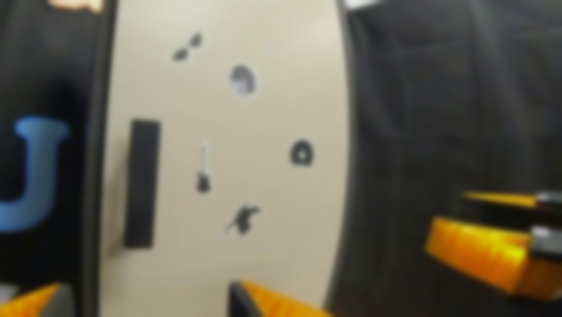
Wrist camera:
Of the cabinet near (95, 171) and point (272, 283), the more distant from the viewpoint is point (272, 283).
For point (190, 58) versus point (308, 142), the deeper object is point (308, 142).
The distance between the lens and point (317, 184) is 18.8 inches.
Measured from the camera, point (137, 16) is 13.0 inches away.
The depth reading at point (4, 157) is 21.1 inches.
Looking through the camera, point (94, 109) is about 12.1 inches away.
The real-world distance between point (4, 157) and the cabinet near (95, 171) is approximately 18.2 inches.
